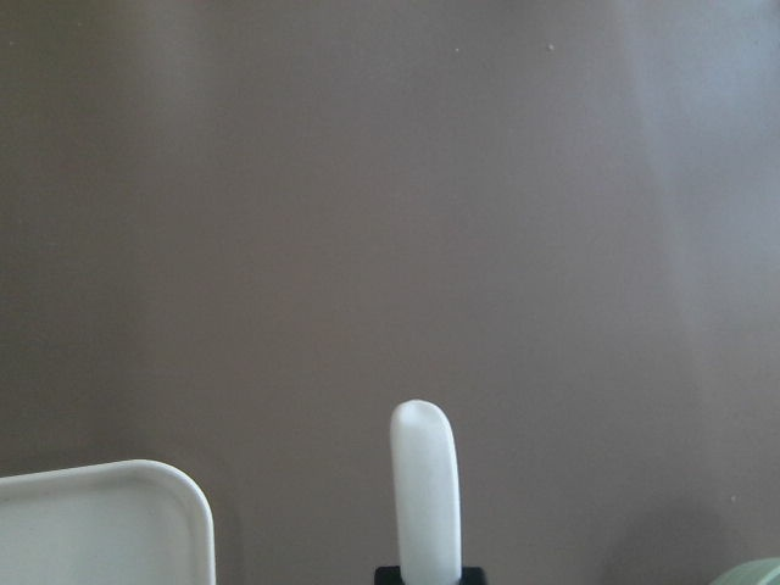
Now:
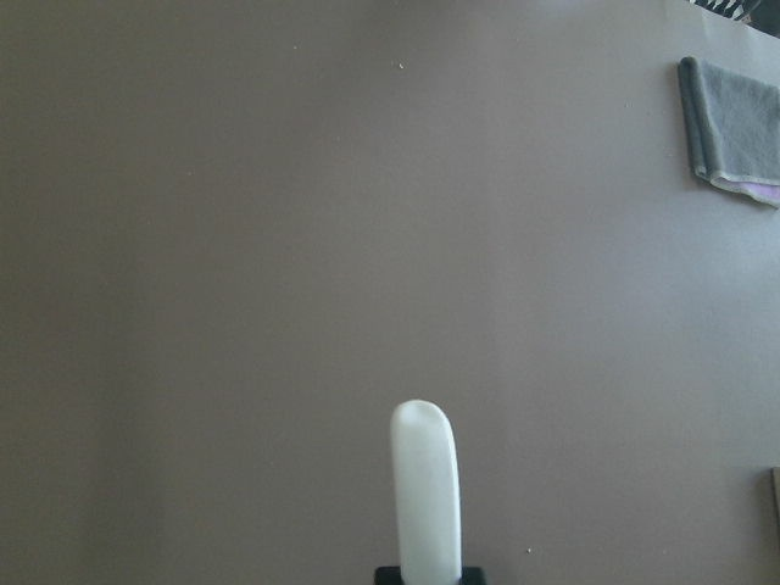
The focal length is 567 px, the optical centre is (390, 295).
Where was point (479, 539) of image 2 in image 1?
[693, 486]
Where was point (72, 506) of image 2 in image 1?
[370, 504]
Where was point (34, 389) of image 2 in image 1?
[319, 410]
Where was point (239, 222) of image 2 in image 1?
[444, 231]
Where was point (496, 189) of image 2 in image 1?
[654, 154]
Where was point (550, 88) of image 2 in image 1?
[684, 41]
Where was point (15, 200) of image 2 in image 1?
[265, 246]
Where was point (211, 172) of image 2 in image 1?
[412, 188]
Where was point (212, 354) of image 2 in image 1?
[448, 355]
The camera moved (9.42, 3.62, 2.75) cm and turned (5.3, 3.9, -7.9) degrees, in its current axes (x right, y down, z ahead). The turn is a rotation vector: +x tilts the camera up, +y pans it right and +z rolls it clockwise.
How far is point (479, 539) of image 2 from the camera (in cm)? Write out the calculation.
In image 1: (693, 486)
Lens distortion: small
Without the rotation = (693, 486) rotated by (-5.3, -3.9, 7.9) degrees = (623, 577)
Disparity in x = 623 - 479 = 144 px
Pixels from centre = 623 - 390 = 233 px
Depth = (focal length · move right - pixels from centre · move ahead) / disparity = (567 · 9.42 - 233 · 2.75) / 144 = (5341.14 - 640.75) / 144 = 4700.39 / 144 = 32.6 cm
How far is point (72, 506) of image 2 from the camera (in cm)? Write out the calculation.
In image 1: (370, 504)
Lens distortion: small
Without the rotation = (370, 504) rotated by (-5.3, -3.9, 7.9) degrees = (296, 560)
Disparity in x = 296 - 72 = 224 px
Pixels from centre = 296 - 390 = -94 px
Depth = (focal length · move right - pixels from centre · move ahead) / disparity = (567 · 9.42 - (-94) · 2.75) / 224 = (5341.14 - (-258.5)) / 224 = 5599.64 / 224 = 25.0 cm
